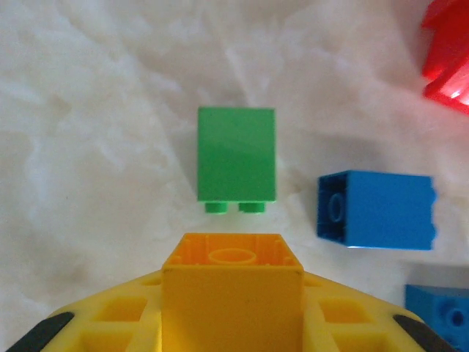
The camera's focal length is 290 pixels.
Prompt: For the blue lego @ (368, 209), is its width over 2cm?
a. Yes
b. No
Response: a

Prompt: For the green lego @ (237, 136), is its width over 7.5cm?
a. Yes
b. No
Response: b

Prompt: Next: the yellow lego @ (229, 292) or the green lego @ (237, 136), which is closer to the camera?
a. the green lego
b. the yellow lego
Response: b

